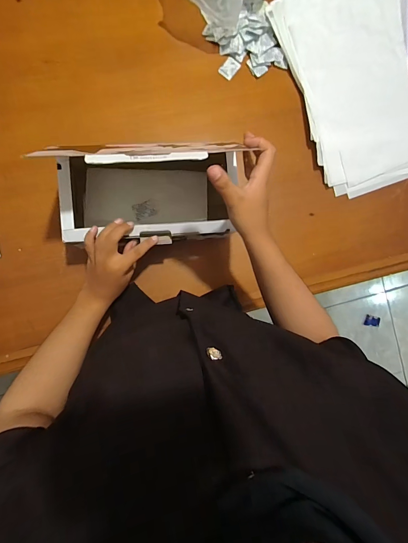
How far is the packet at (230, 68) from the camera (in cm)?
60.7
